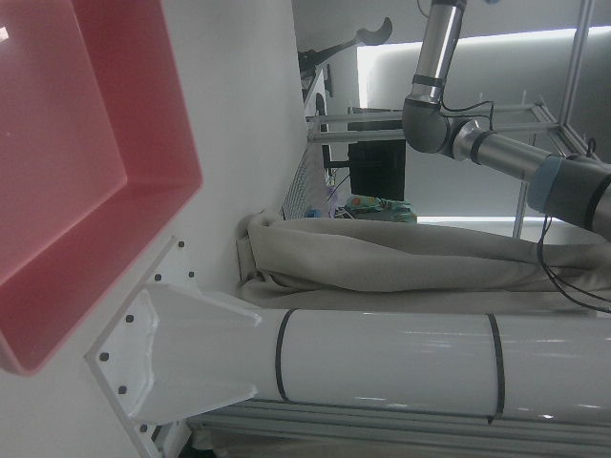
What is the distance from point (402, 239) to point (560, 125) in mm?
927

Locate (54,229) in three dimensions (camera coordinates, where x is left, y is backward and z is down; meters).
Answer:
(0.257, -0.449, 0.003)

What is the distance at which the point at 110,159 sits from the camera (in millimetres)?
533

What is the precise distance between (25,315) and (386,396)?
39.7 centimetres

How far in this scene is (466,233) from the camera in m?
0.966

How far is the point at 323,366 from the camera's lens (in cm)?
54.3

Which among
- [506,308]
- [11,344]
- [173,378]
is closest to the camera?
[11,344]

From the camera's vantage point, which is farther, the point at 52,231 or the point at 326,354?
the point at 326,354

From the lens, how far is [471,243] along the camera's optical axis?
3.147 feet

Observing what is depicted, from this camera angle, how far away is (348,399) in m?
0.553

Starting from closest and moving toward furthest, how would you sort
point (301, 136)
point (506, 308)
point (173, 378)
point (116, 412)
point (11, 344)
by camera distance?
point (11, 344) → point (116, 412) → point (173, 378) → point (506, 308) → point (301, 136)

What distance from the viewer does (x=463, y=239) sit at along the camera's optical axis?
3.162 ft

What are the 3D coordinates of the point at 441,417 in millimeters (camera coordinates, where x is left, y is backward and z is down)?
(-202, -665, 287)

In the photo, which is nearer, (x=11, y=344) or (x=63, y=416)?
(x=11, y=344)

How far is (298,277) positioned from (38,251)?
1.879ft

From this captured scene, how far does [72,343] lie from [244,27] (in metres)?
0.812

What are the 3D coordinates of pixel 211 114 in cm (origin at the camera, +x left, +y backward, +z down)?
(18.2, -83.4, -21.4)

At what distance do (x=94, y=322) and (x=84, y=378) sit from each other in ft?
0.199

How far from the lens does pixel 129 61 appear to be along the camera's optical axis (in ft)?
1.615

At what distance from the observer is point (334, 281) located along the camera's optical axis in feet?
3.011

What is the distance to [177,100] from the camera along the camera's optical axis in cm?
50.8

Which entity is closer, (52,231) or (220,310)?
(52,231)

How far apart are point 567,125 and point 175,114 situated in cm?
143.8
